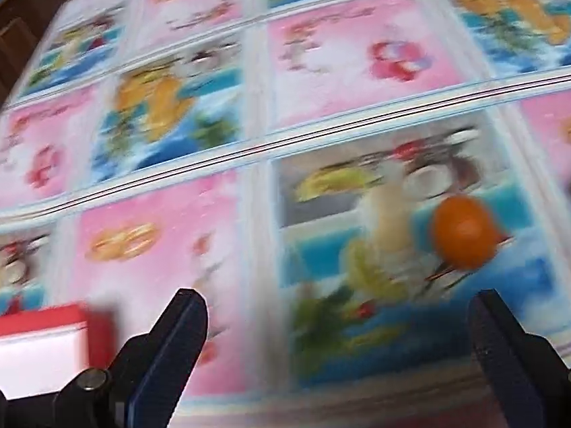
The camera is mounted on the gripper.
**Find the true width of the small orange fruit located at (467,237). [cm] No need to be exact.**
3 cm

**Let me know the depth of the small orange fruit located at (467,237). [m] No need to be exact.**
0.16 m

